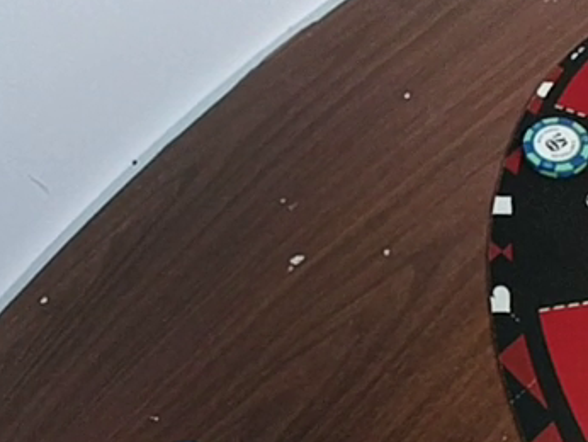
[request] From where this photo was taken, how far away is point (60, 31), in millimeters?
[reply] I'd say 390 millimeters.
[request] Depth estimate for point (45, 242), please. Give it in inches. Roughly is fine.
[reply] I'd say 18 inches.
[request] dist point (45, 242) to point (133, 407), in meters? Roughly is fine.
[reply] Straight line: 0.20 meters.
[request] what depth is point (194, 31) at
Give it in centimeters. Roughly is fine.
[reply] That's 45 centimeters.
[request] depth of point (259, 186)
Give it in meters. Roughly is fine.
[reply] Estimated at 0.39 meters.
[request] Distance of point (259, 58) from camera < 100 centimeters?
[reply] Yep.
